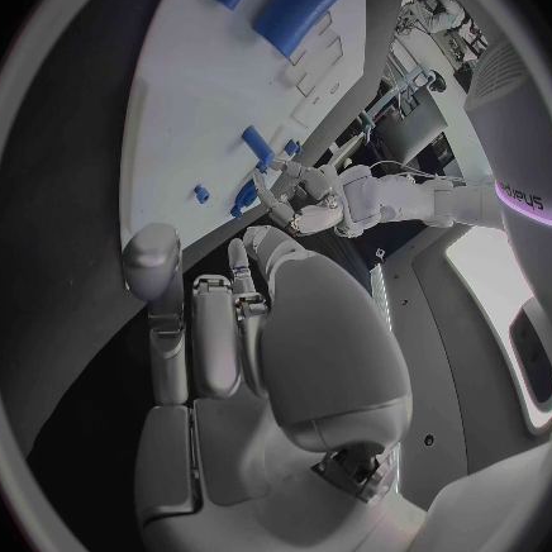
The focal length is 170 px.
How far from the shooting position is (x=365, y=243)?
10.520ft

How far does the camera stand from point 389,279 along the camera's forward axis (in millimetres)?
2554

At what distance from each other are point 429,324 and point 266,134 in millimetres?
2218

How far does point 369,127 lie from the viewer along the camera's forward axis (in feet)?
3.347

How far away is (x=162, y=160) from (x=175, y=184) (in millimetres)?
32

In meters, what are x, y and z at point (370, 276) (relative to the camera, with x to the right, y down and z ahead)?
(1.907, 0.007, 3.125)

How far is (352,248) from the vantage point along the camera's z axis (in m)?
2.900

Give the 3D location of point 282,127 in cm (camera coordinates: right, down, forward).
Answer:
(1.0, -18.5, 22.6)

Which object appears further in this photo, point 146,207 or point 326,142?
point 326,142

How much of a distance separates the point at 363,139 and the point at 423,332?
175.8 cm

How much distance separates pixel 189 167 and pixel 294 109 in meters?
0.179

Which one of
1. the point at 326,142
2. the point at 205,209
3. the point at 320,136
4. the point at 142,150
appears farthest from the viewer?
the point at 326,142

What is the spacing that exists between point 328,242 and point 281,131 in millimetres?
2036

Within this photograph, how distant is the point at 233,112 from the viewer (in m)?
0.123

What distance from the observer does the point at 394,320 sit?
191.5cm

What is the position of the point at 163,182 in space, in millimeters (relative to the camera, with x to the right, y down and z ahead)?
(-94, -62, 116)

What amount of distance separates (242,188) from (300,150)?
141mm

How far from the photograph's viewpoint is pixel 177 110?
80 millimetres

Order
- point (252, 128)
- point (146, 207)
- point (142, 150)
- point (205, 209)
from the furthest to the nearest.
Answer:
point (205, 209)
point (252, 128)
point (146, 207)
point (142, 150)

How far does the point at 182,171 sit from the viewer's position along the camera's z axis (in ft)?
0.418

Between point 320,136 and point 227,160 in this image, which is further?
point 320,136

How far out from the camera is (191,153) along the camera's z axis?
12.1cm

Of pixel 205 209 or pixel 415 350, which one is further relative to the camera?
pixel 415 350
